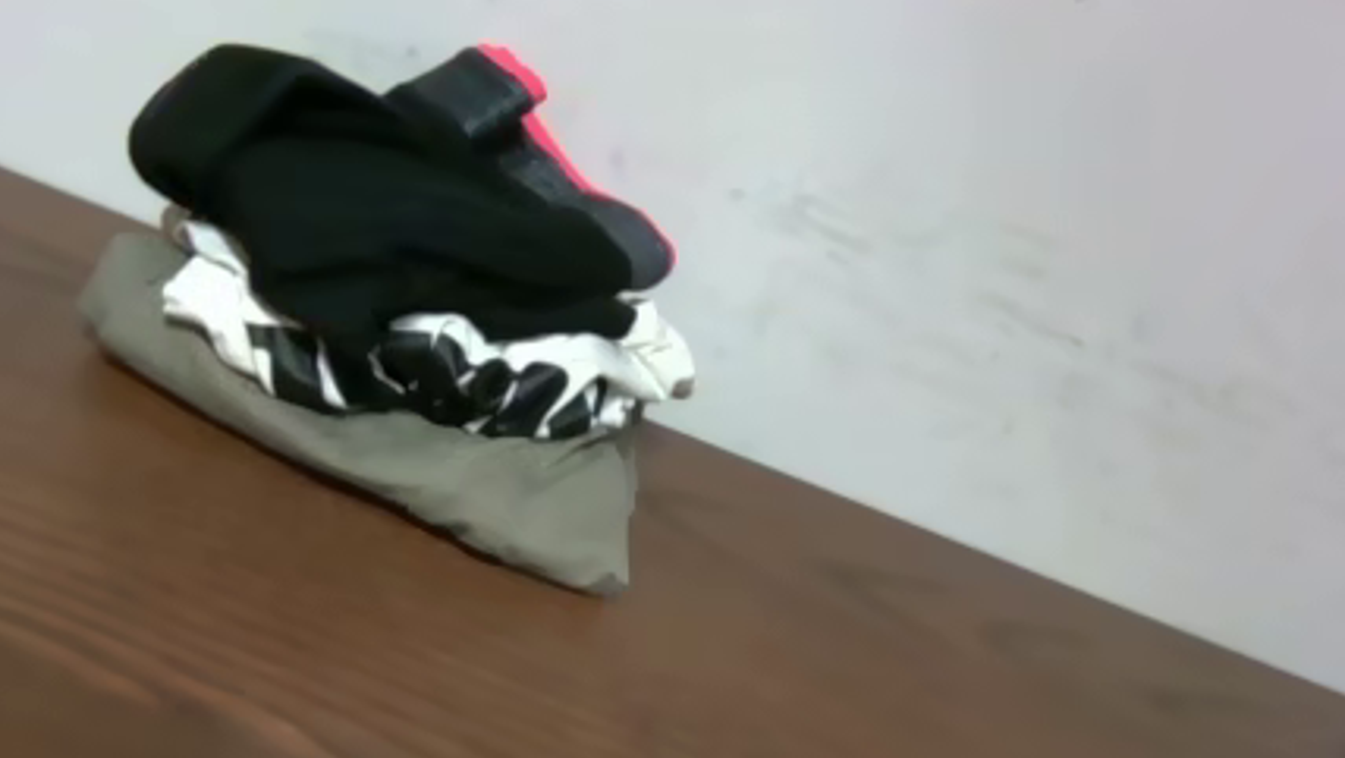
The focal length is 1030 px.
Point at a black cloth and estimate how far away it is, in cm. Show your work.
Location: (381, 224)
Edge pixels: (162, 91), (543, 335)
Apparent size = sqrt((543 - 162)^2 + (335 - 91)^2) = 452 px
Physical size: about 19.5 cm
Distance from the camera = focal length * physical size / apparent size = 1030 * 19.5 / 452 = 44.4 cm
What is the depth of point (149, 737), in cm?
30.2
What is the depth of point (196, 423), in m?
0.447
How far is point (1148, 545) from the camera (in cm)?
63.9
